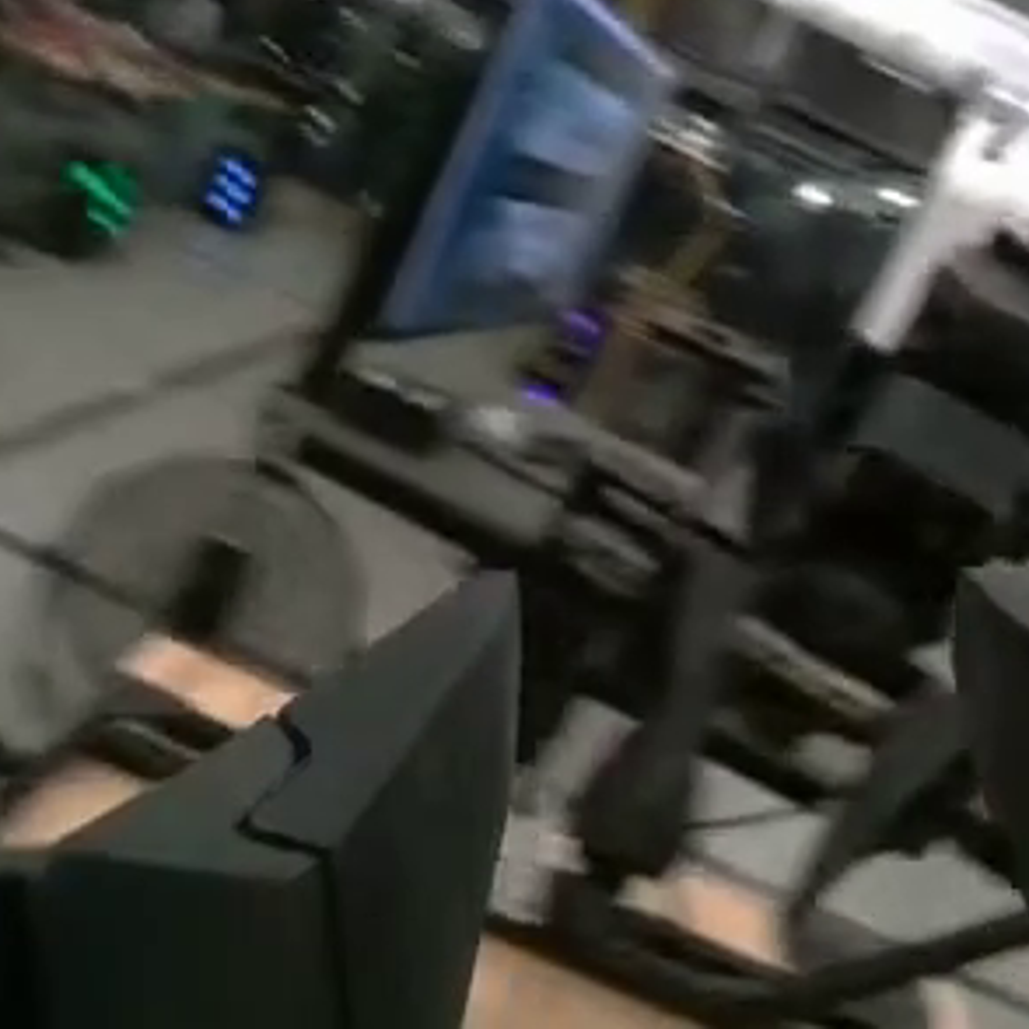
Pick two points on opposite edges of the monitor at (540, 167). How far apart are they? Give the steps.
Physical span ≈ 42.6 cm
Edge pixels: (468, 331), (611, 11)
Apparent span = sqrt((611 - 468)^2 + (331 - 11)^2) = 350 px
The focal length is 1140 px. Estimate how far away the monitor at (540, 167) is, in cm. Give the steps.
Depth = focal length * physical span / apparent span = 1140 * 42.6 / 350 = 138.8 cm
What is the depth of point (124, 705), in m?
0.823
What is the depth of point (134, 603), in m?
2.143
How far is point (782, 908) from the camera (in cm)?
97.2
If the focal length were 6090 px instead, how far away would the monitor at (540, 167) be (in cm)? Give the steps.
Depth = focal length * physical span / apparent span = 6090 * 42.6 / 350 = 741.2 cm
